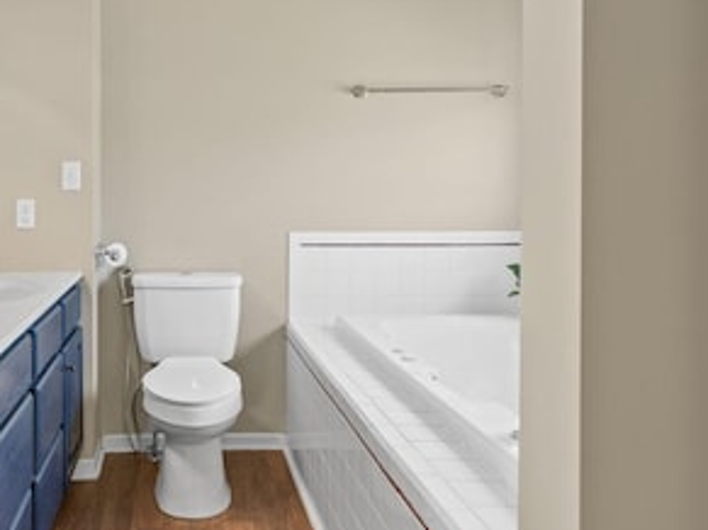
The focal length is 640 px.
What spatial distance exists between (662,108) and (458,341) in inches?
84.2

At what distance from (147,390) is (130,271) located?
680mm

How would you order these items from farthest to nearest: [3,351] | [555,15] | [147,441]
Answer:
[147,441]
[3,351]
[555,15]

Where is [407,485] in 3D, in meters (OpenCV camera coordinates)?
(0.08, 0.44, 1.44)

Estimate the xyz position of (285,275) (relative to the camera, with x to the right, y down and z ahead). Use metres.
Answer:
(-0.32, 0.04, 2.83)

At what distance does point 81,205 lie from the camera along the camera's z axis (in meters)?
2.33

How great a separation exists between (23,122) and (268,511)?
5.60 feet

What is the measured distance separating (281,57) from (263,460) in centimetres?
172

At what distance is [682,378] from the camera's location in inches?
30.4

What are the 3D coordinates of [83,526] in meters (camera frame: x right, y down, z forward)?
(-0.92, 0.88, 2.10)

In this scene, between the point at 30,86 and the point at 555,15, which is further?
the point at 30,86

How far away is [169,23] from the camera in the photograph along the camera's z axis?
255 centimetres

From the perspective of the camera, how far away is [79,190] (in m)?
2.32

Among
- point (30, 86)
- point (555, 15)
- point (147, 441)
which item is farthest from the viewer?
point (147, 441)

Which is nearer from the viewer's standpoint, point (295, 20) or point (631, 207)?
point (631, 207)

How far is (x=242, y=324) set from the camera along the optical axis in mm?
2801

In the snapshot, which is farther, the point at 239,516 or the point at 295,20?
the point at 295,20

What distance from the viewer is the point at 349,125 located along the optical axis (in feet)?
9.28

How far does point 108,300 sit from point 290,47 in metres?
1.35

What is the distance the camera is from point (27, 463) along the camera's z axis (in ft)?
5.26

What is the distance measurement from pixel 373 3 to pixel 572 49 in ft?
7.46

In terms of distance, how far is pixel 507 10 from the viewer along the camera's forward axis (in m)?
2.95

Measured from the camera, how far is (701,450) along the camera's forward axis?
0.79 metres
